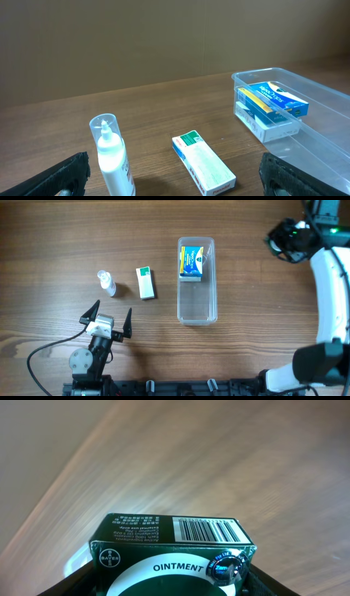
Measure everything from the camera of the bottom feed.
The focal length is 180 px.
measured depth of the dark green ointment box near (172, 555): 0.07 m
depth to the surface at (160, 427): 0.36 m
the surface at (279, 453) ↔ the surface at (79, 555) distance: 0.51 m
